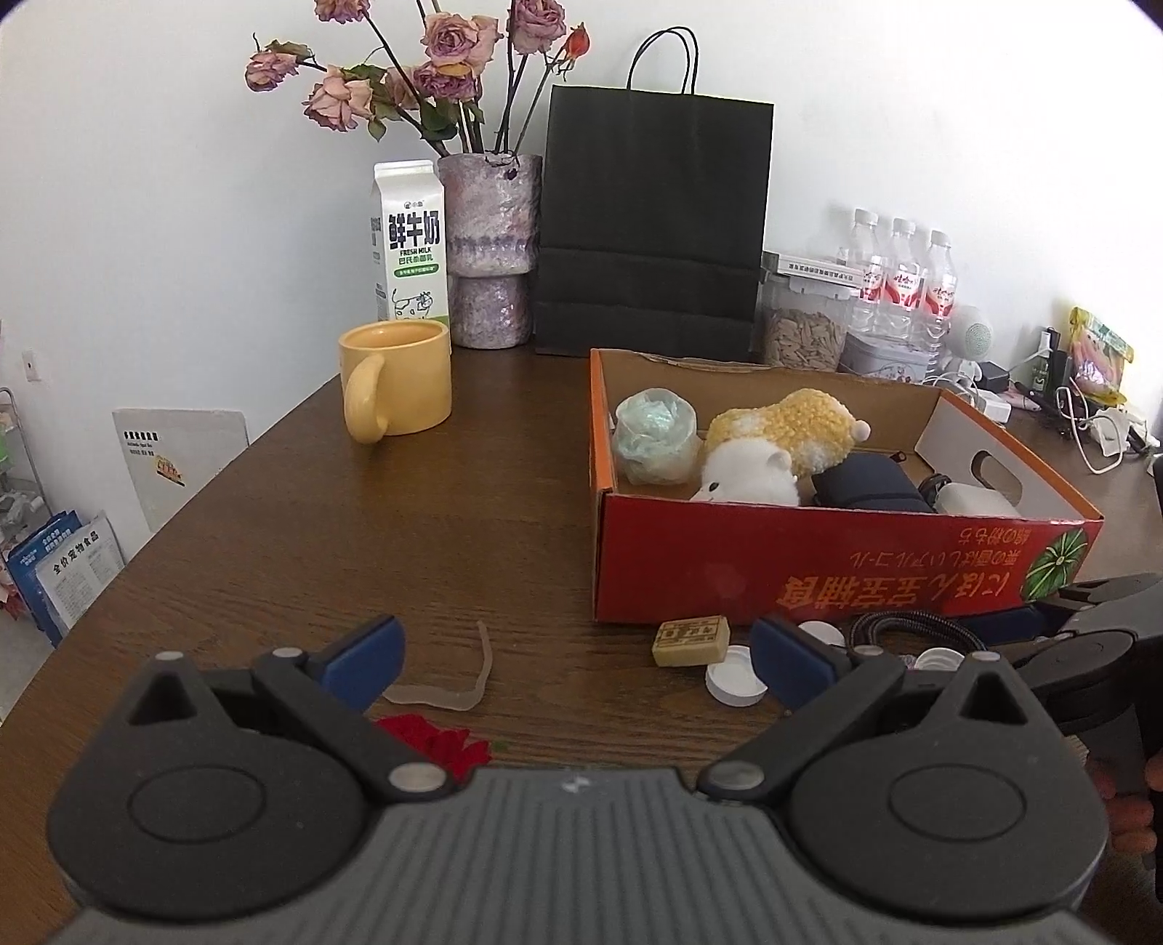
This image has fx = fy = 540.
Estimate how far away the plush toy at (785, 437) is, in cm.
33.9
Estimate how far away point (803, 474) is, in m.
0.33
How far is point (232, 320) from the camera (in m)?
0.75
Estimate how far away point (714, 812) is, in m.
0.05
